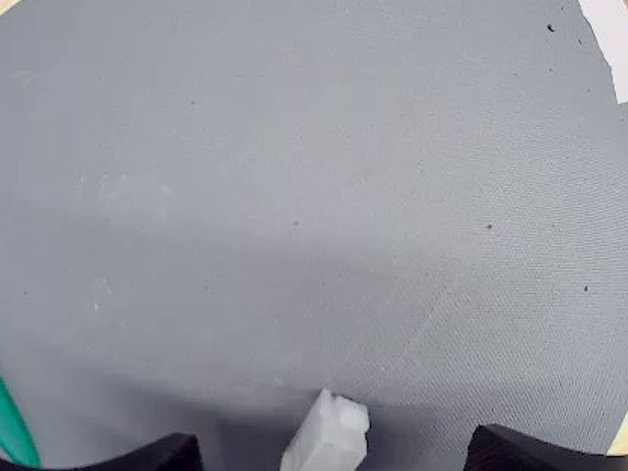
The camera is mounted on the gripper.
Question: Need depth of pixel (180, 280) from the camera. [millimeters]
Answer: 97

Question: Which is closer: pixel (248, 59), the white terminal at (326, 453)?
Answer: white terminal at (326, 453)

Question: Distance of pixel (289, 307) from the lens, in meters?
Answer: 0.096

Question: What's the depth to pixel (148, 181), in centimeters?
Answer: 9.7

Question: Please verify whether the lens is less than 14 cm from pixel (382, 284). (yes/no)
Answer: Yes

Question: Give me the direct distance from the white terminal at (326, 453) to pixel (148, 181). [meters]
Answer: 0.074

